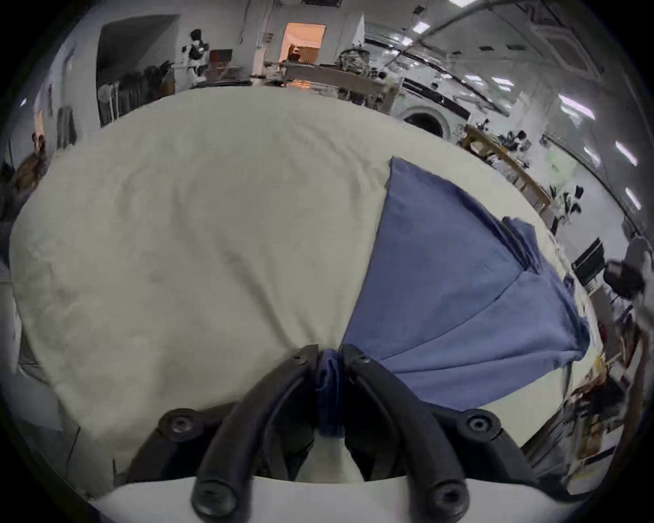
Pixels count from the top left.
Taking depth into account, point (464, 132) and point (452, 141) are 0.16 m apart.
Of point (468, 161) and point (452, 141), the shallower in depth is point (468, 161).
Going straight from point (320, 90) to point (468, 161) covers 1.58 m.
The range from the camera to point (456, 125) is 1.02 m.
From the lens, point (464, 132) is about 1.08 m away.
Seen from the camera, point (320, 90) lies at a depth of 1.37 m.
